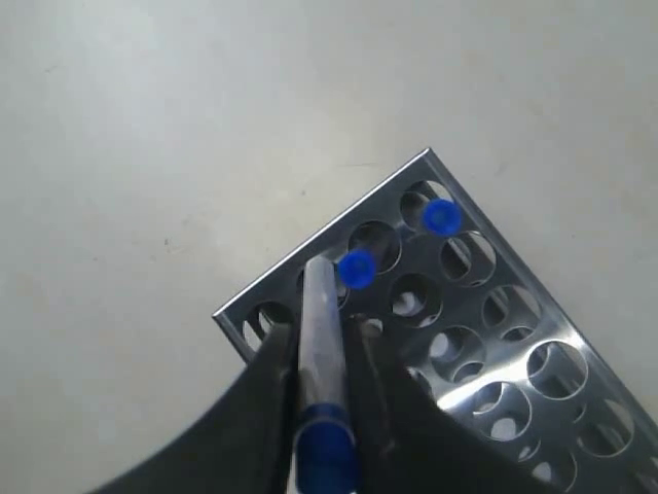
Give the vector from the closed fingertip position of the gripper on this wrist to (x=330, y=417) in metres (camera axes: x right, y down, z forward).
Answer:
(0.001, 0.001, -0.034)

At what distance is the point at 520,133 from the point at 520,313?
0.12 meters

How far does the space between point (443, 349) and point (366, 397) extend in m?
0.12

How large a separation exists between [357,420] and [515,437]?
13.4cm

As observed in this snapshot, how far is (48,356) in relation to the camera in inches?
11.16

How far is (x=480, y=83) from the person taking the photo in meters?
0.28

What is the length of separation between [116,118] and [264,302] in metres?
0.16

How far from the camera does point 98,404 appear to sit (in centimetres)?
28.0

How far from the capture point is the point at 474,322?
7.63 inches

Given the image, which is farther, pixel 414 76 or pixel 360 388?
pixel 414 76

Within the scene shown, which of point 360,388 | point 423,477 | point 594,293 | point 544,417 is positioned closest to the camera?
point 423,477

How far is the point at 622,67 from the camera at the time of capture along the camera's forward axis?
10.95 inches

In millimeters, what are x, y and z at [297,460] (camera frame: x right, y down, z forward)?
(-5, 39, 84)

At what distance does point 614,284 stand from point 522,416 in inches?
4.66

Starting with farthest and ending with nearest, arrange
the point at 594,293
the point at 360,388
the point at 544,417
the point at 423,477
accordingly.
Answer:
the point at 594,293
the point at 544,417
the point at 360,388
the point at 423,477

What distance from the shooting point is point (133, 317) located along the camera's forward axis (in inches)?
11.15

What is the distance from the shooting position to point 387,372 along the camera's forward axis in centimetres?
9.3

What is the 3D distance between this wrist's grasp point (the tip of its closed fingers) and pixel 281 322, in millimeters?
80

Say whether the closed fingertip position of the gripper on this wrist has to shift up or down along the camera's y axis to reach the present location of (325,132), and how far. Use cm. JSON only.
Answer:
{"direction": "up", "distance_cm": 8.4}

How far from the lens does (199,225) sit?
11.24 inches

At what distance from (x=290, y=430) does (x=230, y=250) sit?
0.20m

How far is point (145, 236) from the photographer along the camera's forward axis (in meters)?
0.29

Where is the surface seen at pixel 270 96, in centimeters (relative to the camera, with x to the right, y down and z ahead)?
(-3.2, -7.3, 28.9)

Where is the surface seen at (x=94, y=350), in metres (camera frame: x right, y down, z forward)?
(-0.129, 0.070, 0.283)

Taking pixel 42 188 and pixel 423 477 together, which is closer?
pixel 423 477

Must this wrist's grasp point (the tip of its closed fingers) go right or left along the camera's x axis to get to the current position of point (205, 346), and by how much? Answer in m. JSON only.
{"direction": "left", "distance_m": 0.067}

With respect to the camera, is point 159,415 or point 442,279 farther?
point 159,415
